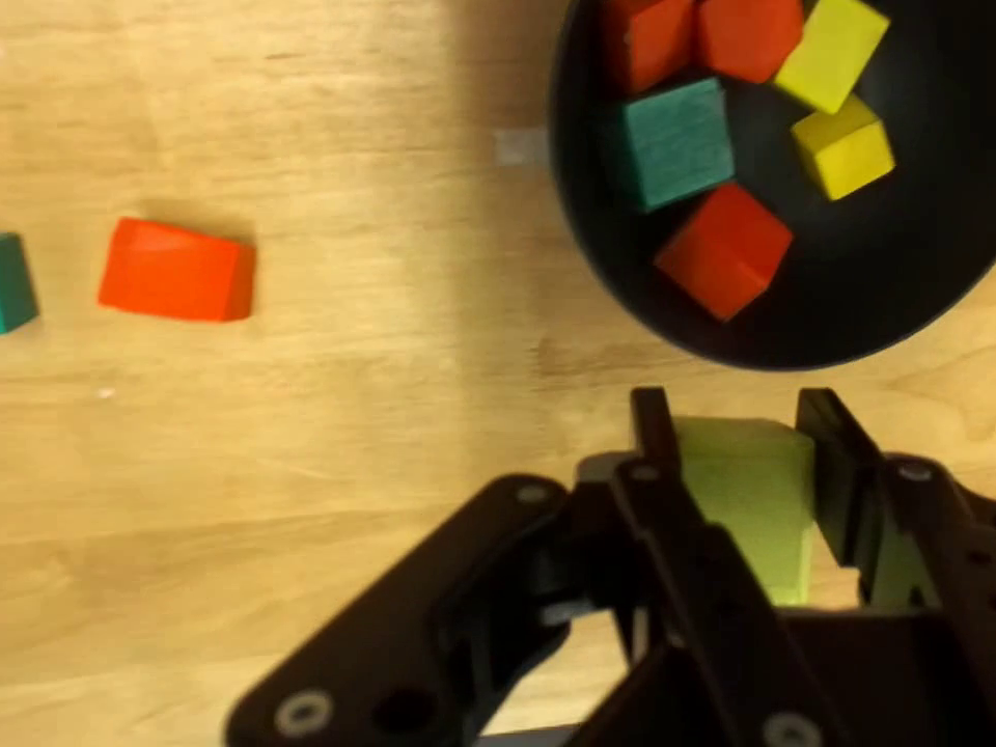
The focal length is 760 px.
Depth-wise, of the yellow block located at 745,498 and the green block located at 681,146, the nearer is the yellow block.
The true width of the green block located at 681,146 is 4.1 centimeters.
